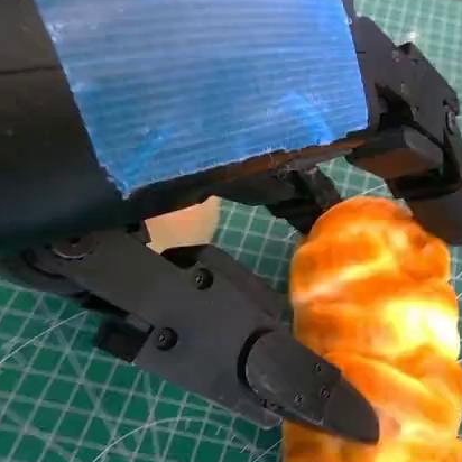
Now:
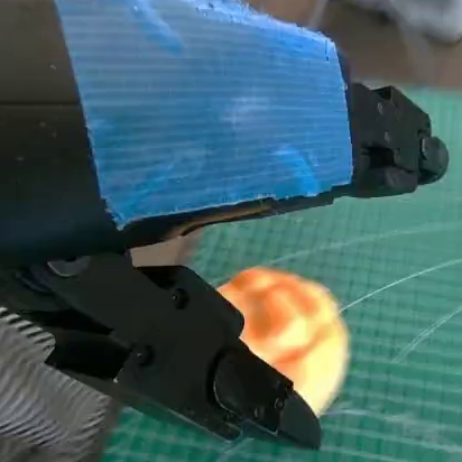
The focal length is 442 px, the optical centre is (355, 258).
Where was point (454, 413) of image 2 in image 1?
hidden
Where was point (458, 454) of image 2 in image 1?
hidden
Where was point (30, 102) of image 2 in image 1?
on the gripper
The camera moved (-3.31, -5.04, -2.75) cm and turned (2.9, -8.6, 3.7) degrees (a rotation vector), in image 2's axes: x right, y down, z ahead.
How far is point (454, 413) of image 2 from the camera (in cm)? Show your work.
Match in image 1: hidden, so can't triangulate
Depth ≈ 21.4 cm
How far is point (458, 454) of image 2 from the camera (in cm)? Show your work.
Match in image 1: hidden, so can't triangulate
Depth ≈ 20.4 cm
